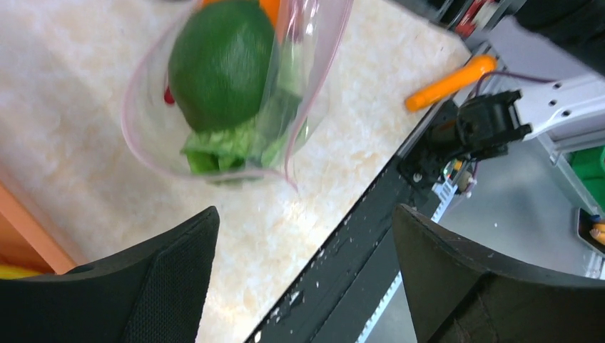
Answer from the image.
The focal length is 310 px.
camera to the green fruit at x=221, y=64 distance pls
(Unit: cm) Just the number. 17.2
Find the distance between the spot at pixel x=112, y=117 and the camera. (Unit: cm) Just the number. 33.9
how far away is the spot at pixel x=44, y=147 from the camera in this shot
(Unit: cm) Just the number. 30.8
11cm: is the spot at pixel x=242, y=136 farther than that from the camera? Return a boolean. true
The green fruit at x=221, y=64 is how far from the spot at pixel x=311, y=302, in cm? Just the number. 32.4
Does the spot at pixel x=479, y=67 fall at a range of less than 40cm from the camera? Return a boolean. false
